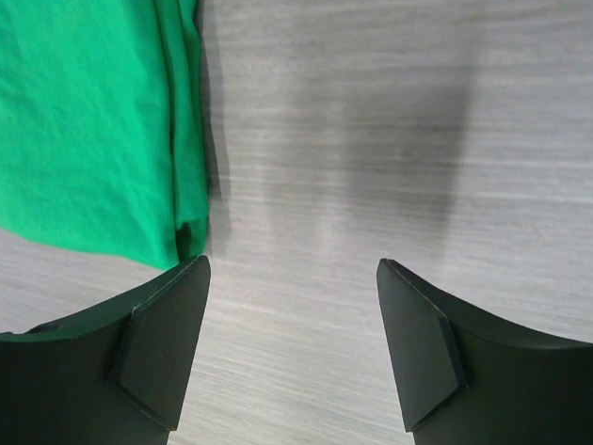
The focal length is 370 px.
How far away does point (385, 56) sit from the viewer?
150 millimetres

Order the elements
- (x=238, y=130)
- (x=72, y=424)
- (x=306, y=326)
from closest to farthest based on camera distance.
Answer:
1. (x=72, y=424)
2. (x=238, y=130)
3. (x=306, y=326)

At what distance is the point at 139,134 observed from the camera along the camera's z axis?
0.593 feet

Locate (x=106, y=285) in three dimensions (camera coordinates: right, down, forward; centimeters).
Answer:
(-14.4, 4.8, 27.8)

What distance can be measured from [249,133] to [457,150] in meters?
0.098

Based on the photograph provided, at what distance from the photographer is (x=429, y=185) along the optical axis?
0.535 ft

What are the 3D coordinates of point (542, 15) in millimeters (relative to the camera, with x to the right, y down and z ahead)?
(86, -72, 127)

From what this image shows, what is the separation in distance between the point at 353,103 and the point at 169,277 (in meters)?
0.106

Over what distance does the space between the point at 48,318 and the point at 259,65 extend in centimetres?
30.4

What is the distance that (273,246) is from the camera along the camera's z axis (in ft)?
0.679

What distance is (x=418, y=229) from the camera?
0.172 m

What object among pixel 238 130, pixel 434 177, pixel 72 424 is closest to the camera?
pixel 72 424

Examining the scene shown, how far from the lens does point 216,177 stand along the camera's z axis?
204 mm

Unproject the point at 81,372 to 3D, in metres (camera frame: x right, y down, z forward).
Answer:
(-0.037, 0.026, 0.064)

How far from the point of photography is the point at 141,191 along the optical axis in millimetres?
191

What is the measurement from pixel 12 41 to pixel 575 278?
12.19 inches

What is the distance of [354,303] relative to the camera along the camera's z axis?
20.1cm

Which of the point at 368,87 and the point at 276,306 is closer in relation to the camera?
the point at 368,87

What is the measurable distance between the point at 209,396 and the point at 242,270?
0.126m

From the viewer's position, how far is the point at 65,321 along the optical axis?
8.0cm

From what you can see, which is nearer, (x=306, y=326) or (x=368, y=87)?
(x=368, y=87)

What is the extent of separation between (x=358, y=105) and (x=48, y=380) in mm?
145
